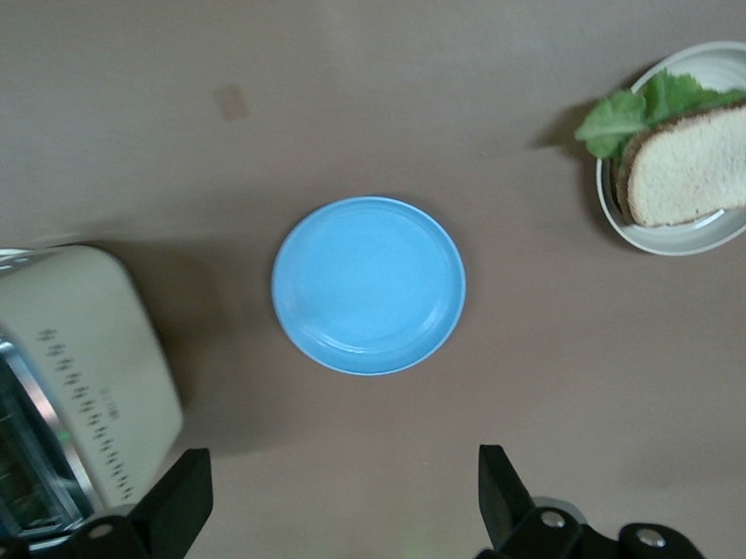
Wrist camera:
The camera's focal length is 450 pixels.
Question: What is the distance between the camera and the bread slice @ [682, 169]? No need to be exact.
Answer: 42 cm

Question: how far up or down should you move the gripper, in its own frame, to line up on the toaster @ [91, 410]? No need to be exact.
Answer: 6 cm down

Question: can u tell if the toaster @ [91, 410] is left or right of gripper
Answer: left

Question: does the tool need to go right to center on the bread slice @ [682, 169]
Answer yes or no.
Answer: yes

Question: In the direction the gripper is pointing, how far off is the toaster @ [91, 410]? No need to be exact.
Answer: 20 cm

